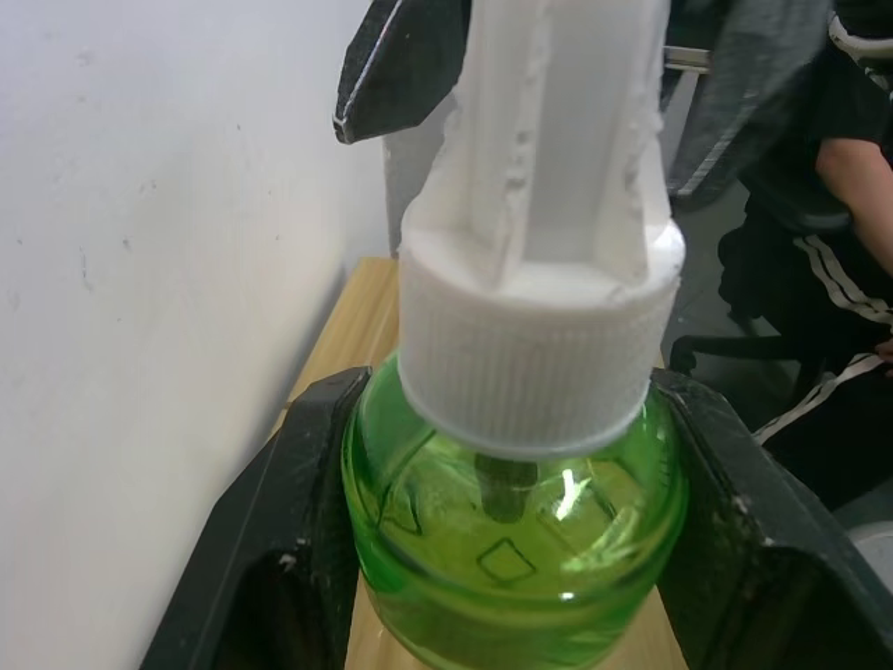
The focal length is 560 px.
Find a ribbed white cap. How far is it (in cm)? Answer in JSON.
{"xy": [544, 250], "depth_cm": 5.6}
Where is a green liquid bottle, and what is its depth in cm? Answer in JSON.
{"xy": [509, 586], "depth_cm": 6.2}
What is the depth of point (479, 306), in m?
0.05
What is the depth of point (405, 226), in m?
0.06
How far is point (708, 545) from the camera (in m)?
0.06
